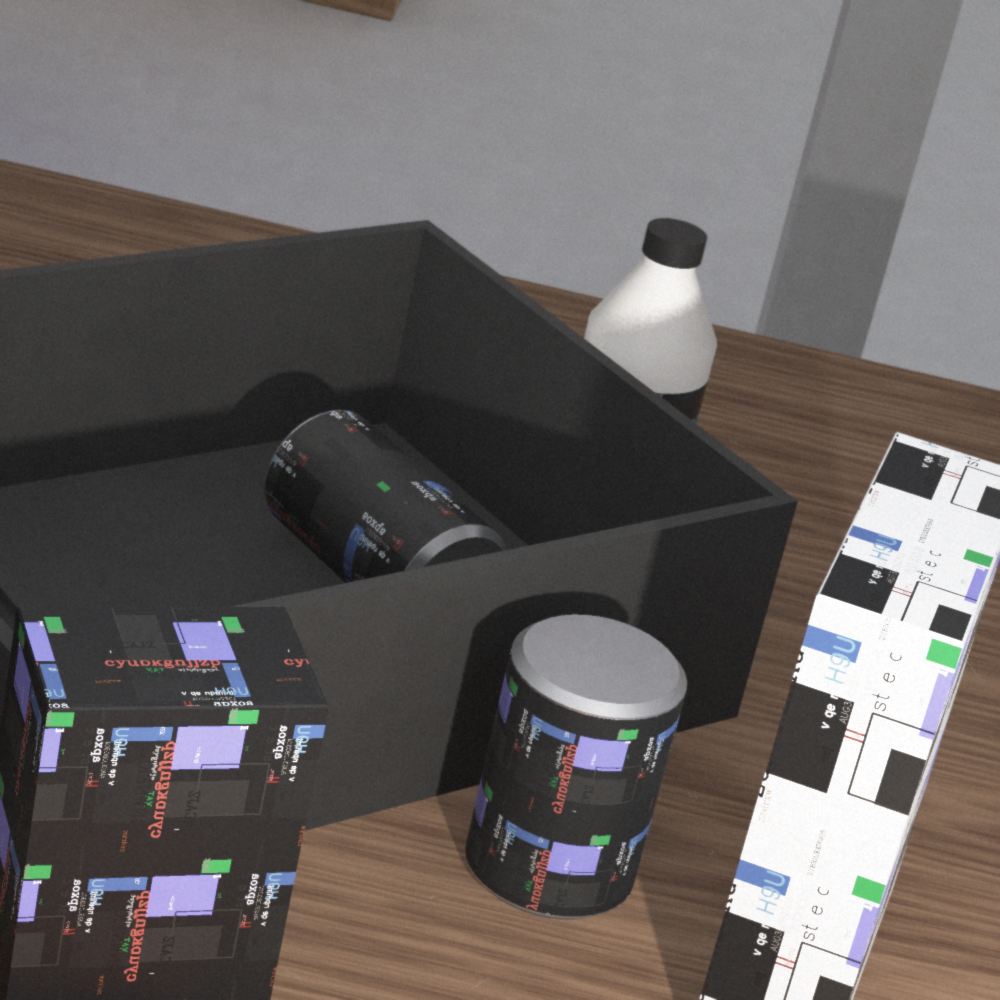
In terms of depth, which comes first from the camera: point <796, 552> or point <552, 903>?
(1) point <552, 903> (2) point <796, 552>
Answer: (1) point <552, 903>
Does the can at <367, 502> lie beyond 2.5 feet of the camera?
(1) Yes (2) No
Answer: (1) Yes
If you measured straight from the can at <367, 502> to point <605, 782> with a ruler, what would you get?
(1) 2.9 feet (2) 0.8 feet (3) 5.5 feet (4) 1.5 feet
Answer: (2) 0.8 feet
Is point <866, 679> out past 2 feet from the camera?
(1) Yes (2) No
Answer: (1) Yes
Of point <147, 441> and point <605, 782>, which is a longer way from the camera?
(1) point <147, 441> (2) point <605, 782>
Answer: (1) point <147, 441>
